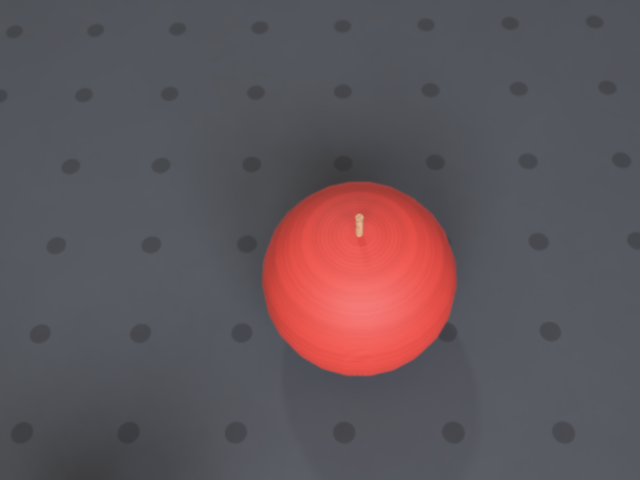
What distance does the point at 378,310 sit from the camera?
28.0cm

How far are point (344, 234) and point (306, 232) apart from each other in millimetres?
13

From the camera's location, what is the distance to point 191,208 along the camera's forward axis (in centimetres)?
36.7

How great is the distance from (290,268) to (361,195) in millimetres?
35

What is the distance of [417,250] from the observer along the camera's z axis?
0.29 meters

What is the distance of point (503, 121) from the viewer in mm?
383

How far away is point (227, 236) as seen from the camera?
359mm

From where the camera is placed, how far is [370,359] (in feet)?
0.95

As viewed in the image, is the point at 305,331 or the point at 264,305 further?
the point at 264,305

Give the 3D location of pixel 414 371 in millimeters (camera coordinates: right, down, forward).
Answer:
(35, 49, 327)

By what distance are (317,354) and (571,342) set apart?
103 mm

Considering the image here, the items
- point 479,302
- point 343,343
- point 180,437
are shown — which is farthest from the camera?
point 479,302

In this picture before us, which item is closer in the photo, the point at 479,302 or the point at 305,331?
the point at 305,331

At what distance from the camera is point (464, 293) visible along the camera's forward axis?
1.124 feet

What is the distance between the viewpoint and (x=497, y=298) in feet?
1.12

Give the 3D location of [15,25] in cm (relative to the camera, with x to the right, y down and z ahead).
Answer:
(-14.7, -10.4, 42.2)

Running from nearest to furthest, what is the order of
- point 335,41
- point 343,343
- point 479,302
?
point 343,343, point 479,302, point 335,41

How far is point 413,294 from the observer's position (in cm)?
28.3

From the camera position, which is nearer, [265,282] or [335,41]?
[265,282]

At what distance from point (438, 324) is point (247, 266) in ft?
0.30

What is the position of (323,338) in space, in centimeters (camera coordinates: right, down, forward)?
(0.1, 3.2, 28.6)

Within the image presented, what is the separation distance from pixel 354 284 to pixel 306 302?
17 millimetres
